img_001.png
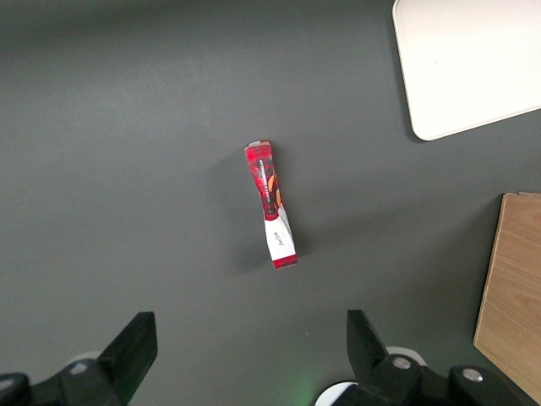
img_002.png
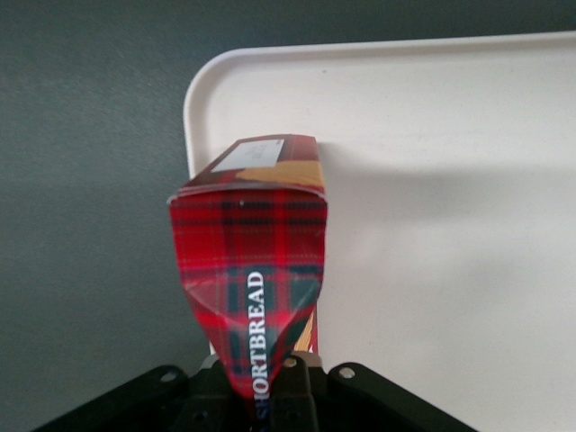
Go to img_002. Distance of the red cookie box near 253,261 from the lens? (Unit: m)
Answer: 0.105 meters
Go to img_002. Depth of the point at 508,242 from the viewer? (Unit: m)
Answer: 0.211 meters
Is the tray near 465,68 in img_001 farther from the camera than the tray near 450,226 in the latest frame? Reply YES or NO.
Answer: YES
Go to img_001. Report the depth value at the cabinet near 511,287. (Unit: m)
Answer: 0.657 meters
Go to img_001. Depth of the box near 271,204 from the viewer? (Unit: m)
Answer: 0.529 meters
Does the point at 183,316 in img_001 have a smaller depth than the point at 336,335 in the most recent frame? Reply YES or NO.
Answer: NO
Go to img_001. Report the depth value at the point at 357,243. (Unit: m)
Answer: 0.673 meters
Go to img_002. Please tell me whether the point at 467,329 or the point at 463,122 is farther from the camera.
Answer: the point at 467,329
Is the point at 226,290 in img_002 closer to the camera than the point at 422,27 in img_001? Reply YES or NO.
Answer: YES
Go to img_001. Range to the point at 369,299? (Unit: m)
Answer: 0.707 meters
